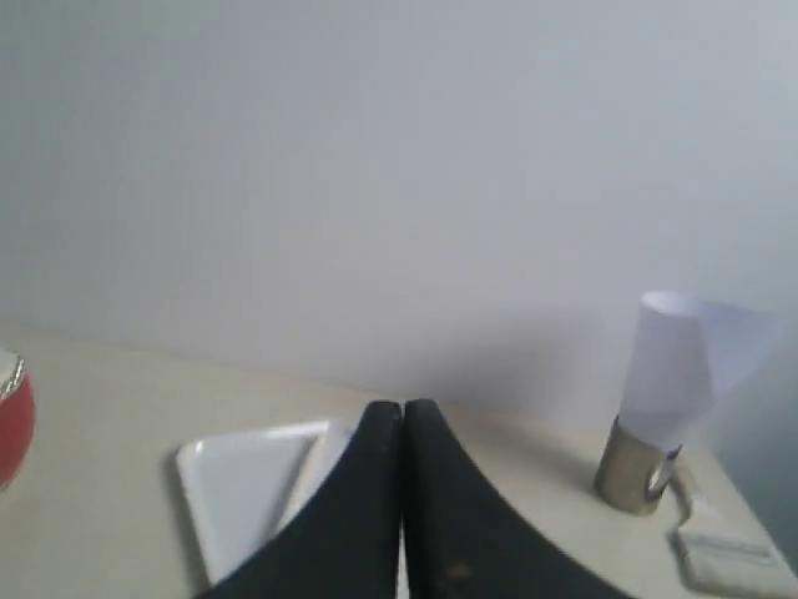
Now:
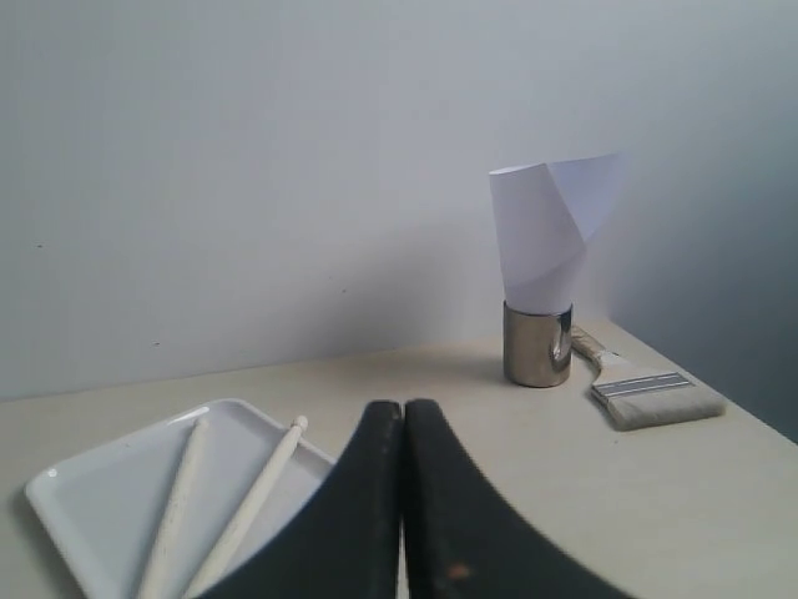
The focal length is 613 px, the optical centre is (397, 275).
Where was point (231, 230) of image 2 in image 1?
[388, 277]
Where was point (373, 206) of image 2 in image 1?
[518, 291]
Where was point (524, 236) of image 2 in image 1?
[654, 376]
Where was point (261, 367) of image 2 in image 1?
[376, 396]
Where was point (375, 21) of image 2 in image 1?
[572, 136]
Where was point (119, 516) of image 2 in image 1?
[243, 506]
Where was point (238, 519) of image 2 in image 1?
hidden
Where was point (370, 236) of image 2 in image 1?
[507, 316]
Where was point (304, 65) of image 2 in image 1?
[496, 158]
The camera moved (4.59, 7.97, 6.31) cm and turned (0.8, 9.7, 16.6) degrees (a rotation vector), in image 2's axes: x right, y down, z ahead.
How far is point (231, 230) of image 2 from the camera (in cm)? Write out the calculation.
Match in image 1: (388, 277)
Lens distortion: small
With the camera's turn undone = (388, 277) rotated by (-0.8, -9.7, -16.6) degrees = (287, 303)
Shift in y = 303 - 230 = 73 px
Pixels from centre = 303 - 275 = 28 px
Depth = (focal length * move down - pixels from centre * move ahead) / shift = (613 * 7.97 - 28 * 6.31) / 73 = (4885.61 - 176.68) / 73 = 4708.93 / 73 = 64.5 cm
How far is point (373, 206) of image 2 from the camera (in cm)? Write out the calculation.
Match in image 1: (518, 291)
Lens distortion: small
With the camera's turn undone = (518, 291) rotated by (-0.8, -9.7, -16.6) degrees = (415, 279)
Shift in y = 279 - 206 = 73 px
Pixels from centre = 279 - 275 = 4 px
Depth = (focal length * move down - pixels from centre * move ahead) / shift = (613 * 7.97 - 4 * 6.31) / 73 = (4885.61 - 25.24) / 73 = 4860.37 / 73 = 66.6 cm
